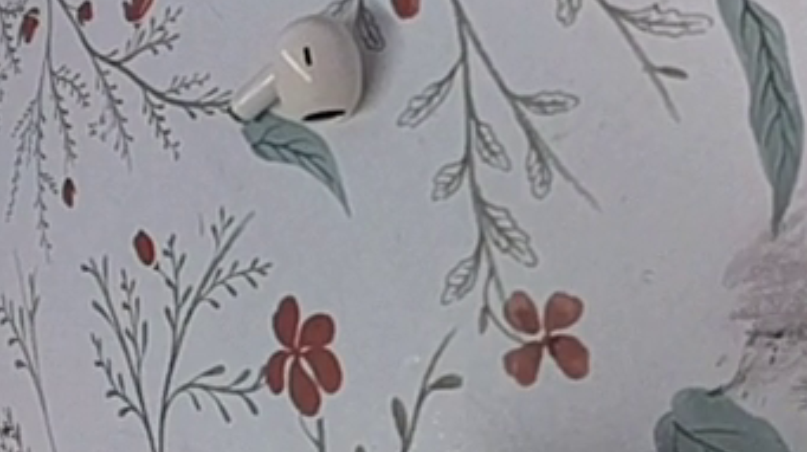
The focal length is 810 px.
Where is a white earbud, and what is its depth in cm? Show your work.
Position in the image: (313, 84)
Opposite edges: (295, 116), (298, 19)
Span in pixels = √((298 - 295)² + (116 - 19)²) = 97 px
Real span ≈ 1.6 cm
Depth = focal length · real span / span in pixels = 810 · 1.6 / 97 = 13.4 cm
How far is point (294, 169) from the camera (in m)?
0.14
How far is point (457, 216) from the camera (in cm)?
12.4
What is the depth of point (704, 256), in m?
0.11
